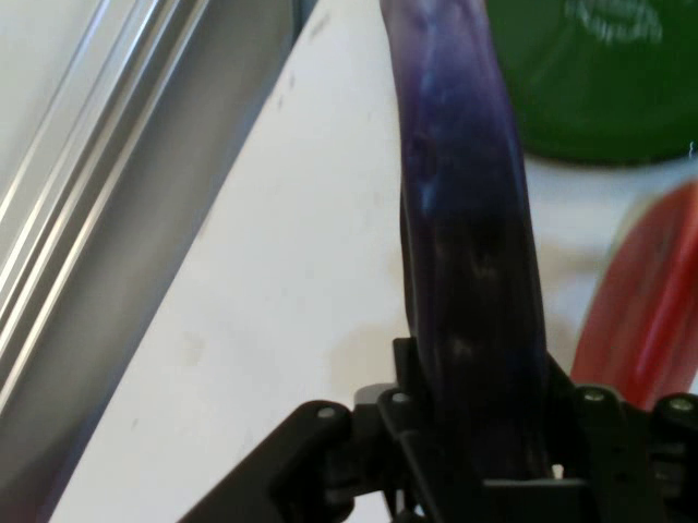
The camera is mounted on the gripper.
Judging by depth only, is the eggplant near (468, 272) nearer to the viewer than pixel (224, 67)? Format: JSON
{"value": true}

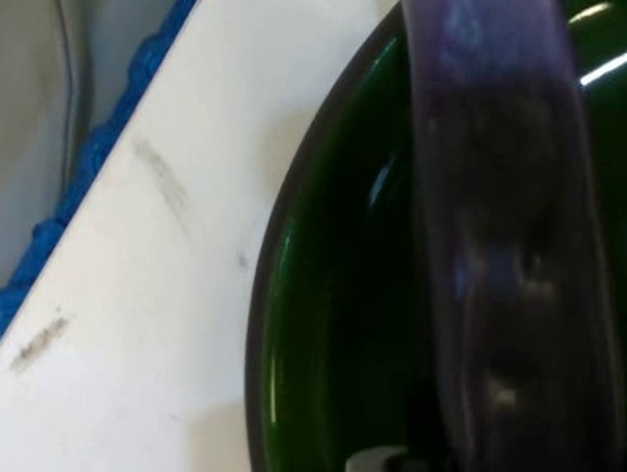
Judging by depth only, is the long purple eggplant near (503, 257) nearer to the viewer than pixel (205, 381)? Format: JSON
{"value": true}

